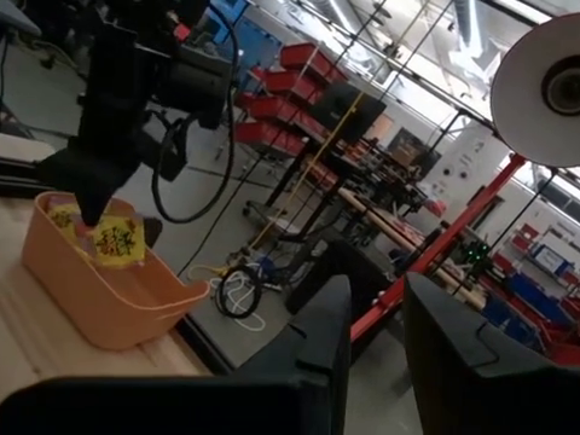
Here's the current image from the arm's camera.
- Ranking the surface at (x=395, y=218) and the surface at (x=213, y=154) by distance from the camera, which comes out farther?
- the surface at (x=213, y=154)
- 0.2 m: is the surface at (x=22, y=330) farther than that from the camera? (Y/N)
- Y
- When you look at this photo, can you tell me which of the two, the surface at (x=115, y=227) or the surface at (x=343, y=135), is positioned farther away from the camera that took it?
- the surface at (x=343, y=135)
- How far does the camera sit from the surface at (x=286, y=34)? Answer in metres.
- around 4.58 m
